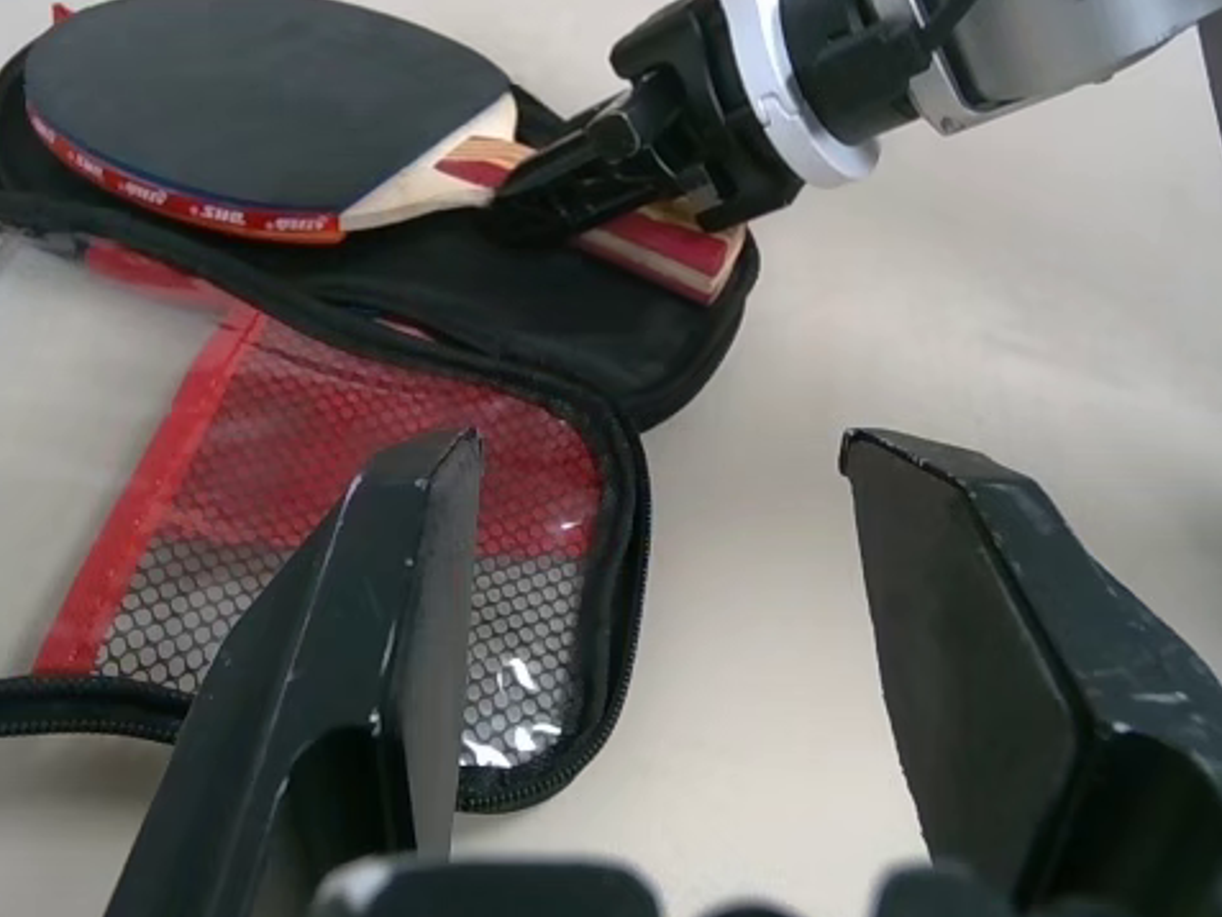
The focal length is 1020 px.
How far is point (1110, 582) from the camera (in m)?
0.071
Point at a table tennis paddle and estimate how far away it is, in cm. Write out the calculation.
Pixel: (226, 65)
Edge pixels: (27, 85), (520, 147)
Size in the image = sqrt((520 - 27)^2 + (147 - 85)^2) = 497 px
Actual size ≈ 15.9 cm
Distance from the camera = focal length * actual size / size in the image = 1020 * 15.9 / 497 = 32.6 cm
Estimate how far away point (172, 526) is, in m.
0.232
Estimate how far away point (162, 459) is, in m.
0.243
